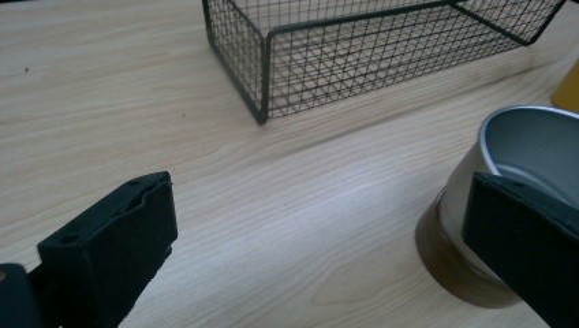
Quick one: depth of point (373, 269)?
17.7 cm
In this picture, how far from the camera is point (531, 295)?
7.0 cm
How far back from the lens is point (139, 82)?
27.7 cm
